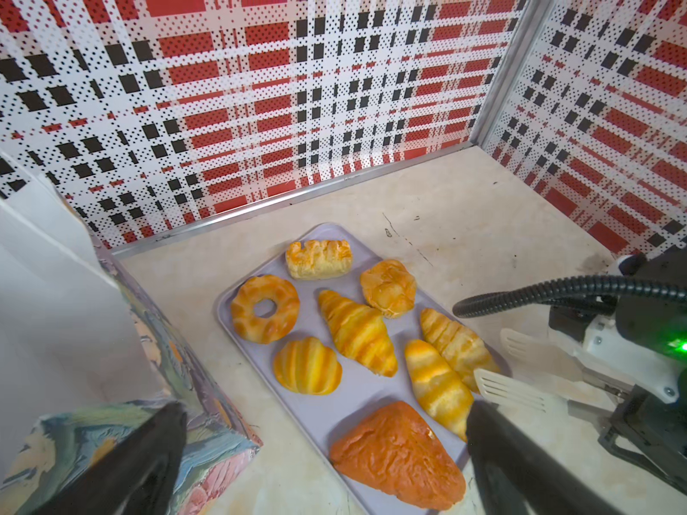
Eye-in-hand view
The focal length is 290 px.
I want the one farther from the camera, the spot at pixel (375, 462) or the spot at pixel (471, 362). Answer in a sentence.
The spot at pixel (471, 362), it's more distant.
Estimate the distance from the camera to the spot at pixel (232, 483). Tell me briefly.
Approximately 0.327 m.
I'd like the distance from the camera to the spot at pixel (320, 479). Answer in a sentence.
Its depth is about 0.340 m.
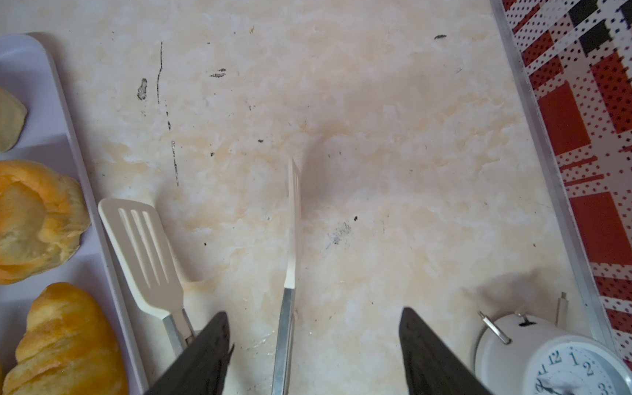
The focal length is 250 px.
I want the one farther from the camera, the white alarm clock at (565, 372) or the spot at pixel (103, 195). Answer in a sentence.
The spot at pixel (103, 195), it's more distant.
Estimate the distance from the camera to the spot at pixel (581, 62). Tell me briefly.
Approximately 0.247 m.
I'd like the distance from the camera to the spot at pixel (307, 173). Answer in a sentence.
Its depth is about 0.229 m.
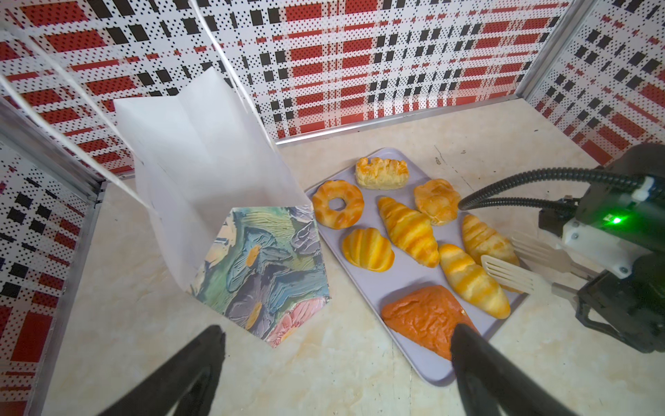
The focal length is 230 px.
I want the one farther from the camera, the spot at pixel (357, 255) or the orange-brown triangle at (424, 317). Answer in a sentence.
The spot at pixel (357, 255), it's more distant.
Estimate the distance from the camera to the lilac tray at (391, 281). Tell me briefly.
Approximately 0.403 m.
I'd like the distance from the camera to the paper bag at (215, 155). Answer in a sentence.
Its depth is about 0.297 m.
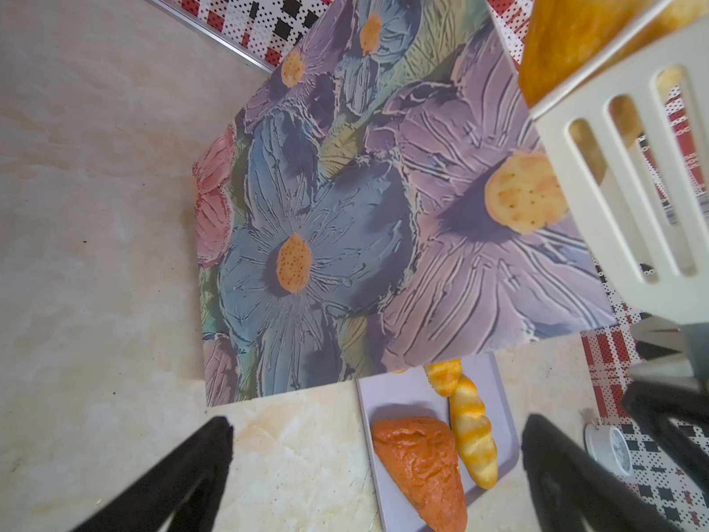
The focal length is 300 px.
I want the one farther from the camera, the orange-brown triangle at (419, 464) or the paper bag at (360, 231). Answer in a sentence.
The orange-brown triangle, it's more distant.
Estimate the distance from the camera to the spot at pixel (447, 28). Tell me briefly.
Approximately 0.119 m.
I'd like the distance from the camera to the spot at pixel (251, 292). Answer in a sentence.
Its depth is about 0.202 m.
